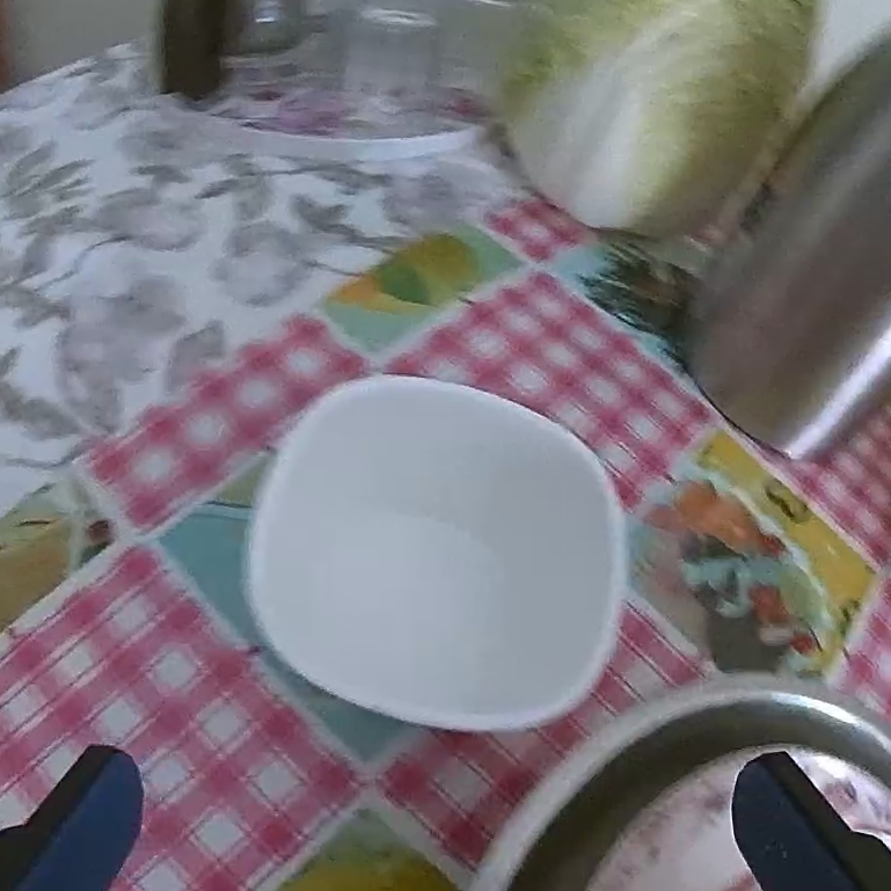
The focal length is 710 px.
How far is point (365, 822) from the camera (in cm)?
22.7
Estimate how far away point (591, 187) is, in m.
0.341
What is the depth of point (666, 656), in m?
0.276
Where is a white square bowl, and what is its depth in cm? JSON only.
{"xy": [435, 549], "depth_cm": 27.3}
